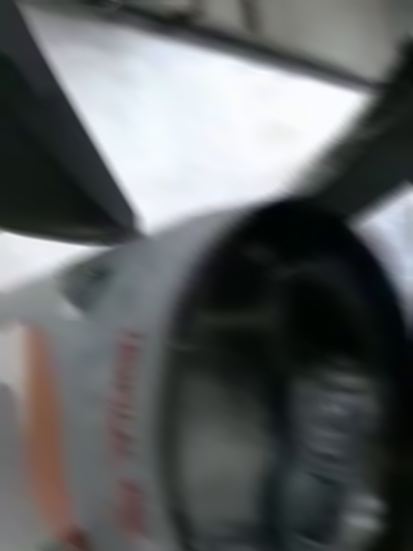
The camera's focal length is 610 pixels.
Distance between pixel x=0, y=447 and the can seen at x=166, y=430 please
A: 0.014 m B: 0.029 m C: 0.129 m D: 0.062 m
B
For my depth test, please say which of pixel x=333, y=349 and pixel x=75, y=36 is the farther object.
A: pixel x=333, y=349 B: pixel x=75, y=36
B
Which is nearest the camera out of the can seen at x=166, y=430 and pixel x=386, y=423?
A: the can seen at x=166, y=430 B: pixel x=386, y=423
A
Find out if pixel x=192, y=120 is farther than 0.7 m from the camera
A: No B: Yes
A
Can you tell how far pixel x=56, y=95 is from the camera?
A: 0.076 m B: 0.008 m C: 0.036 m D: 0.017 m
A
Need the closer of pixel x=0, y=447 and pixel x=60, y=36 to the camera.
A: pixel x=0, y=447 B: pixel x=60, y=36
A
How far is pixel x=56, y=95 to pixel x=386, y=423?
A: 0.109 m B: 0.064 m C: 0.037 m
B
